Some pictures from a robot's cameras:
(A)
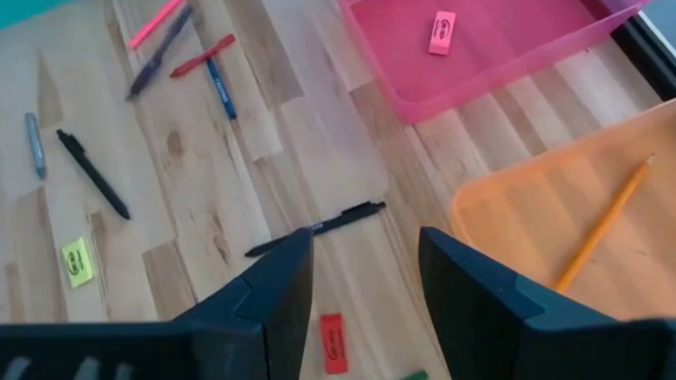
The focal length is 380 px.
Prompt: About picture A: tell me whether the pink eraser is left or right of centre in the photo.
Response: Right.

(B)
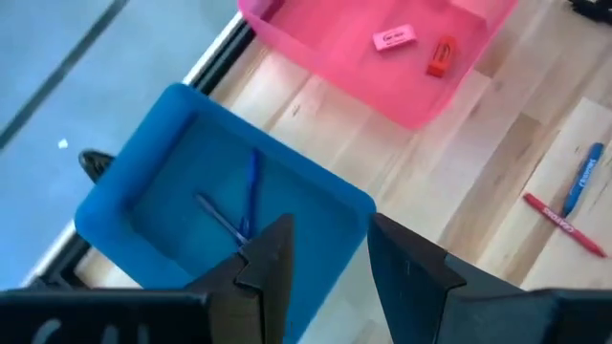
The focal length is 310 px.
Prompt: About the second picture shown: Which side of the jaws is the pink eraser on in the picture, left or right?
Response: Right.

